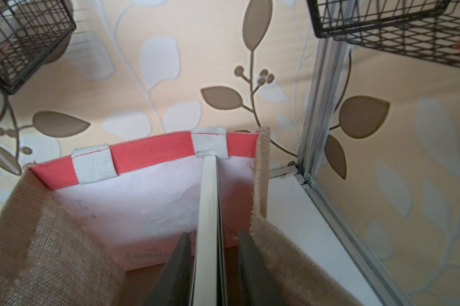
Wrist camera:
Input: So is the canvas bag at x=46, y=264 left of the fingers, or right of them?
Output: left
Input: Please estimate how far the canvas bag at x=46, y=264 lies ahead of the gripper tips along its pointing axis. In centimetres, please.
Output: 5.2 cm
